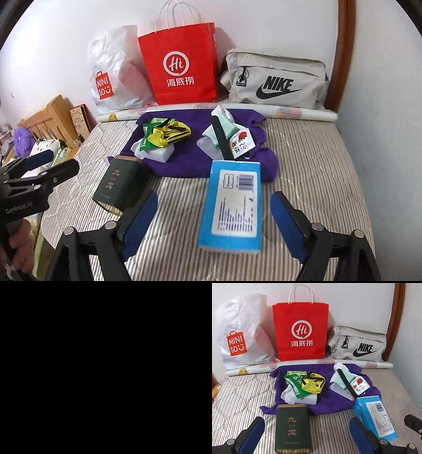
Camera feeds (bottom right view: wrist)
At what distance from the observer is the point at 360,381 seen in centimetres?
40.4

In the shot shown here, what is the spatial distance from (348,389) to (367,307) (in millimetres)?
512

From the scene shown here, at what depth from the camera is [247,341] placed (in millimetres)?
374

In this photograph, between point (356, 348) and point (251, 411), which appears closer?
point (251, 411)

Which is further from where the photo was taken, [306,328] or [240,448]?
[306,328]

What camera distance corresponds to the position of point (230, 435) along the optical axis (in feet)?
0.723

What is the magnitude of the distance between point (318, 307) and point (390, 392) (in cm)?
47.7

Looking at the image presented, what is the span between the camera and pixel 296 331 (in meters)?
0.462

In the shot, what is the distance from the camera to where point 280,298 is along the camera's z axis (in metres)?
0.453

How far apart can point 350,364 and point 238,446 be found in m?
0.499

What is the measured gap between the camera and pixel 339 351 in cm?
54.2

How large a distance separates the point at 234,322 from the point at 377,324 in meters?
0.783

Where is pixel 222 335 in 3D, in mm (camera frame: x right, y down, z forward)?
(-389, -162, 345)

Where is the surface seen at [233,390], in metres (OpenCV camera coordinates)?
(-0.333, 0.077, 0.361)

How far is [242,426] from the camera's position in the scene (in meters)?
0.254

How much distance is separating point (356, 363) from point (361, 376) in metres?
0.121

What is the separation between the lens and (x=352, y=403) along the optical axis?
1.087 feet

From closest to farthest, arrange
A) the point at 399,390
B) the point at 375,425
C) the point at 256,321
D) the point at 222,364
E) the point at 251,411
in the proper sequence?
the point at 375,425
the point at 251,411
the point at 256,321
the point at 399,390
the point at 222,364

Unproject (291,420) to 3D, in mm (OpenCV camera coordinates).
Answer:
(-59, 118, 238)

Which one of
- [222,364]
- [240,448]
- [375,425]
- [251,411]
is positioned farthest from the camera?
[222,364]

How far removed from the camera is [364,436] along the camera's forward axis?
0.074 meters

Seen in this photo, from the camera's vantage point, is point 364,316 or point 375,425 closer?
point 375,425

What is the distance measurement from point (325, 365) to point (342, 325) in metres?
0.218
